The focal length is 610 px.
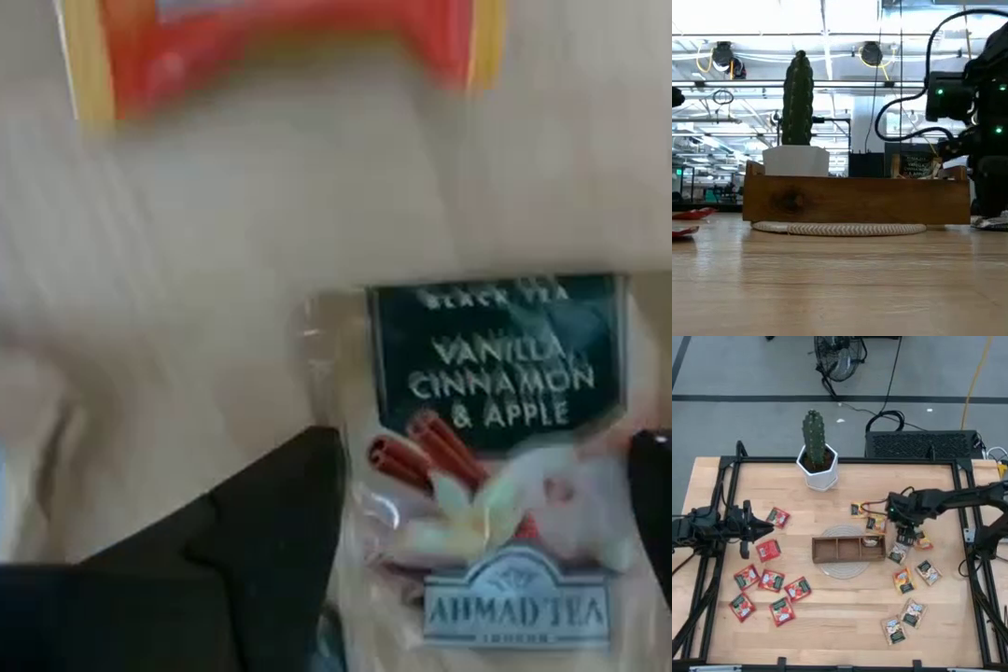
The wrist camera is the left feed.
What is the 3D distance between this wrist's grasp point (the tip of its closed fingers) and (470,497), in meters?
0.013

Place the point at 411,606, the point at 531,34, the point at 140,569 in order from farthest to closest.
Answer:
the point at 411,606
the point at 531,34
the point at 140,569

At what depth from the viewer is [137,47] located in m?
0.082

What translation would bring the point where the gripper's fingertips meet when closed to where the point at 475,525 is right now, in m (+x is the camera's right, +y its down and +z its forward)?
(-0.004, 0.013, -0.008)

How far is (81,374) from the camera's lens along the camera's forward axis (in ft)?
0.311

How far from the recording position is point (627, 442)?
9.3 centimetres

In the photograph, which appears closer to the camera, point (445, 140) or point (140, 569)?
point (140, 569)

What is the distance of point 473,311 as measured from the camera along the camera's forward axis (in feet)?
0.294

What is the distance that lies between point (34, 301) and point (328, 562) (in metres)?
0.057

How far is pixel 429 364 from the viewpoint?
92 mm

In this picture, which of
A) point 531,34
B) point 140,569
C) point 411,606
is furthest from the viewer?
point 411,606

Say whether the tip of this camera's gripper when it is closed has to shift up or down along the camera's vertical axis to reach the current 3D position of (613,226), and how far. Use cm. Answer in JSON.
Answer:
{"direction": "up", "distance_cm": 3.5}

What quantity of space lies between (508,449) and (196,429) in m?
0.049

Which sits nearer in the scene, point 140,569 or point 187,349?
point 140,569

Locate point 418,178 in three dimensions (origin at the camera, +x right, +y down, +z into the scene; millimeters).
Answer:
(12, -22, 85)

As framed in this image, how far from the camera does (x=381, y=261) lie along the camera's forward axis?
89 millimetres

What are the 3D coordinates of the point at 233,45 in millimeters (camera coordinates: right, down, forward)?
(-13, -38, 81)

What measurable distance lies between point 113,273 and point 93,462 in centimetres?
3.0

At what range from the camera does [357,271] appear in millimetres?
90

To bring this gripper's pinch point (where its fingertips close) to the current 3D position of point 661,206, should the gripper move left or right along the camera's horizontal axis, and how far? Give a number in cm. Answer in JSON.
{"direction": "right", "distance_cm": 2.2}

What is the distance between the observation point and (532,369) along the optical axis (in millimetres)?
91

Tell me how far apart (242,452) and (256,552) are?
3.1cm

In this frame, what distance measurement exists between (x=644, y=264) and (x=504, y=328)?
0.95 inches

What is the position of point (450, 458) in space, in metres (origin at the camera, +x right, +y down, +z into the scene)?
(0.019, 0.020, 0.095)

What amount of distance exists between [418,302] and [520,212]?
0.066 feet

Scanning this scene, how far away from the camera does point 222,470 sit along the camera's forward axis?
3.90 inches
